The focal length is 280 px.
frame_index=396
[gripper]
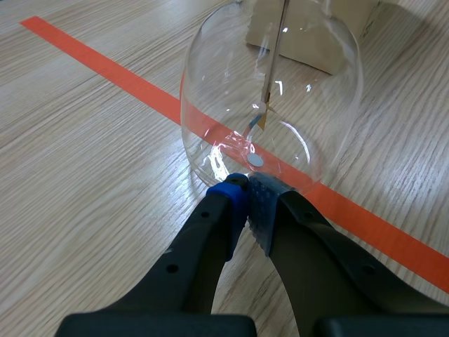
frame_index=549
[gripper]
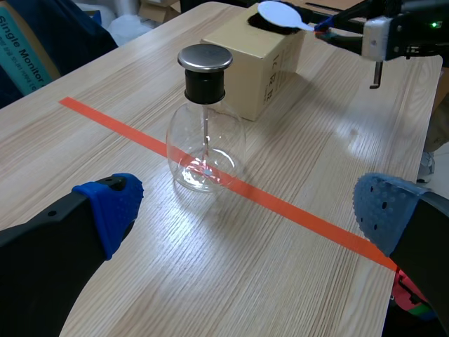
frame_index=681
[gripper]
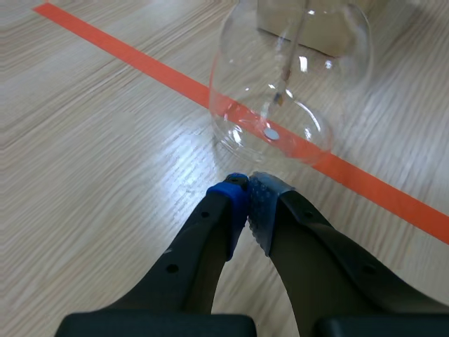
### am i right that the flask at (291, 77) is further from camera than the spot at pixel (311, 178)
yep

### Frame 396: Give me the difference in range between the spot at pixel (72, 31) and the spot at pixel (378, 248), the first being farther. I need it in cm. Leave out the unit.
11.7

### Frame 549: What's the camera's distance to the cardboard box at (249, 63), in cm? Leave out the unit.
35.9

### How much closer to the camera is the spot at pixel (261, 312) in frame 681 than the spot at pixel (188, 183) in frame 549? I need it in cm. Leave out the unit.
18.0

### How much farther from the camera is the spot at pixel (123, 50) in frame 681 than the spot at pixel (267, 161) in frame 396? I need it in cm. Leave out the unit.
3.7

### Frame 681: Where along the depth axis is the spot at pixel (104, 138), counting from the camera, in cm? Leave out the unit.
19.9

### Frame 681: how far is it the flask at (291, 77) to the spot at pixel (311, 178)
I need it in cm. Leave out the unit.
10.4

